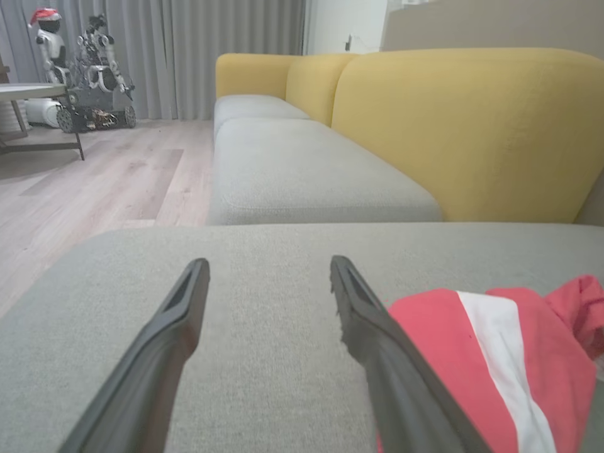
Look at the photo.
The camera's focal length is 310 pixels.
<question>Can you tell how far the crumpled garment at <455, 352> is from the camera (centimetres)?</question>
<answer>22.9</answer>
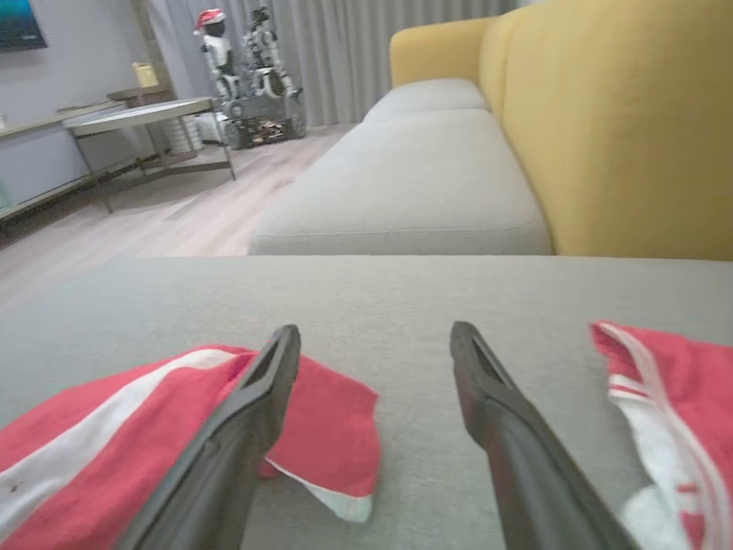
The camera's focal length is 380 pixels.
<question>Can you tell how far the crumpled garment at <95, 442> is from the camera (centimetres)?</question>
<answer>19.9</answer>
